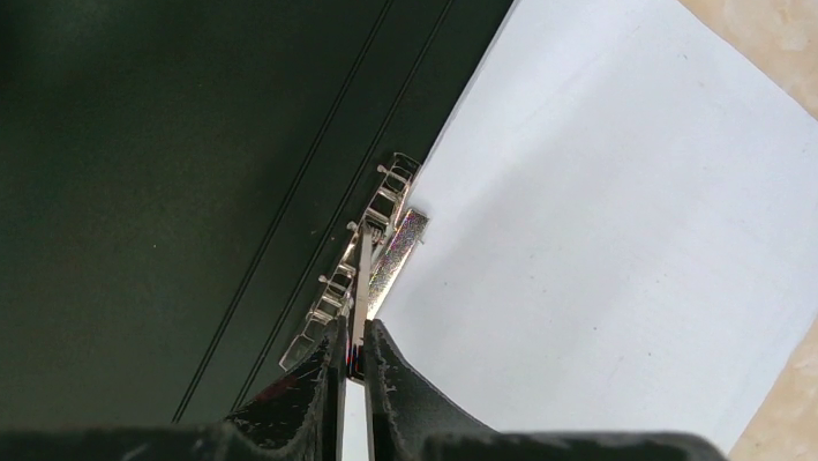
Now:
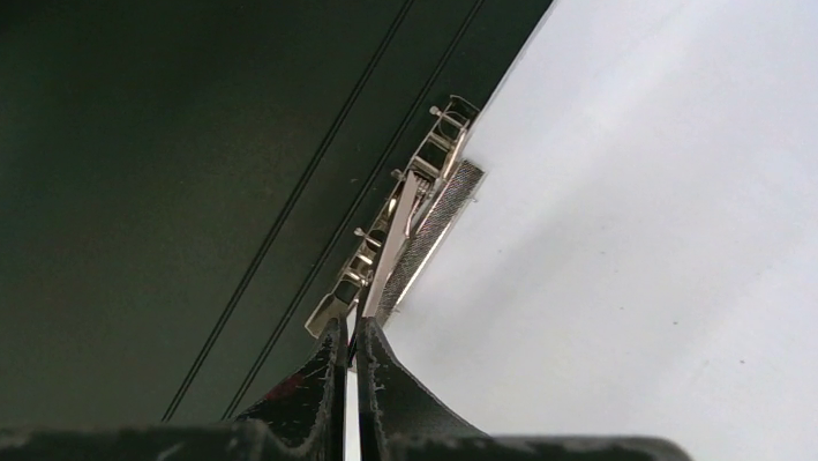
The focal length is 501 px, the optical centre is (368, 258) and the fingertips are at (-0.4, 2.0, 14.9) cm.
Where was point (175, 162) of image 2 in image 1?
[149, 228]
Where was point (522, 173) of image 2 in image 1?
[460, 217]
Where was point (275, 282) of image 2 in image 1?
[248, 328]
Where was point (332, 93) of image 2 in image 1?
[292, 159]
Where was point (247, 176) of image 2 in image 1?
[216, 235]
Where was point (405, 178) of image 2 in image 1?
[361, 228]
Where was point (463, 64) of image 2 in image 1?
[403, 125]
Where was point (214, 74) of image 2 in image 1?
[183, 150]
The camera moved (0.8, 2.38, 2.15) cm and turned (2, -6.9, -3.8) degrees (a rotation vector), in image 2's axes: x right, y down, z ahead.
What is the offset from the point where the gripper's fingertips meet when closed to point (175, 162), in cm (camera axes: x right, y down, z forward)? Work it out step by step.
Match in image 1: (149, 228)
Lens distortion: small
Corrected for the turn = (149, 228) rotated by (-2, 6.9, 3.8) degrees = (220, 235)
Shift in y = 235 - 162 = 73 px
Pixels from centre = 235 - 258 = -23 px
Depth = (focal length * move down - pixels from centre * move ahead) / shift = (501 * 2.38 - (-23) * 2.15) / 73 = (1192.38 - (-49.45)) / 73 = 1241.83 / 73 = 17.0 cm
Right of the camera = (x - centre x) * depth / focal length = (175 - 368) * 17.0 / 501 = -6.5 cm
Down from the camera = (y - centre y) * depth / focal length = (162 - 258) * 17.0 / 501 = -3.3 cm
From the fingertips = (right, down, depth) - fingertips = (-6.5, -3.3, 17.0) - (-0.4, 2.0, 14.9) = (-6.1, -5.3, 2.1) cm
Between the fingers? no
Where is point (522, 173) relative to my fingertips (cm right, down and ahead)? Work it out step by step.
Match in image 1: (460, 217)
Lens distortion: small
Corrected for the turn = (460, 217) rotated by (-2, 6.9, 3.8) degrees = (526, 242)
Shift in y = 242 - 173 = 69 px
Pixels from centre = 242 - 258 = -16 px
Depth = (focal length * move down - pixels from centre * move ahead) / shift = (501 * 2.38 - (-16) * 2.15) / 69 = (1192.38 - (-34.4)) / 69 = 1226.78 / 69 = 17.8 cm
Right of the camera = (x - centre x) * depth / focal length = (522 - 368) * 17.8 / 501 = 5.5 cm
Down from the camera = (y - centre y) * depth / focal length = (173 - 258) * 17.8 / 501 = -3.0 cm
From the fingertips = (right, down, depth) - fingertips = (5.5, -3.0, 17.8) - (-0.4, 2.0, 14.9) = (5.9, -5.0, 2.9) cm
Between the fingers? no
